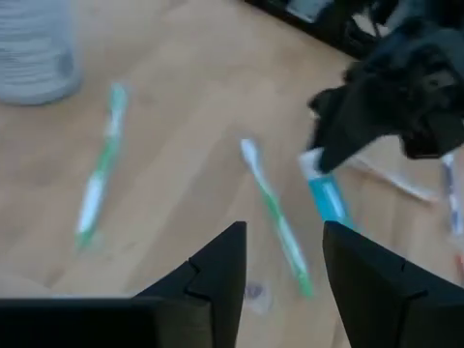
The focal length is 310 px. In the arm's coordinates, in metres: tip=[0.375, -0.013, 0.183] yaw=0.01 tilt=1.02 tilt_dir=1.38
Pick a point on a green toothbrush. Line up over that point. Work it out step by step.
Green toothbrush: pixel (275, 217)
Where the gripper would land: (196, 331)
Error right in the image: about 0.069 m
Error up in the image: about 0.109 m
Image right, in the arm's axes = (cos(yaw), sin(yaw)) = (cos(0.01), sin(0.01)) = (1.000, 0.010)
Image up, in the arm's axes = (-sin(yaw), cos(yaw)) = (-0.010, 1.000)
Move = error right * image right + error up * image up = 0.069 * (1.000, 0.010) + 0.109 * (-0.010, 1.000) = (0.068, 0.110) m
New position = tip + move = (0.375, -0.013) + (0.068, 0.110) = (0.443, 0.097) m
Length of the move = sqrt(0.068^2 + 0.110^2) = 0.129 m
Lined up before moving (within 0.02 m)? 0.129 >= 0.02, so no
